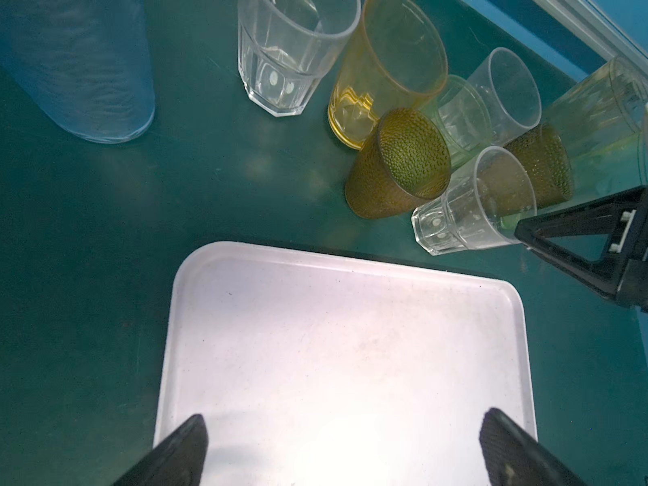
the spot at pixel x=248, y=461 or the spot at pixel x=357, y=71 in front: the spot at pixel x=248, y=461
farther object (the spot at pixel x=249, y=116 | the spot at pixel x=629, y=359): the spot at pixel x=629, y=359
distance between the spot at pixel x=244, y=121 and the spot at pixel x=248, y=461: 25 centimetres
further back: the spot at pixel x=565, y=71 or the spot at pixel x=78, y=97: the spot at pixel x=565, y=71
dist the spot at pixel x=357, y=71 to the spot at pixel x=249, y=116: 10 centimetres
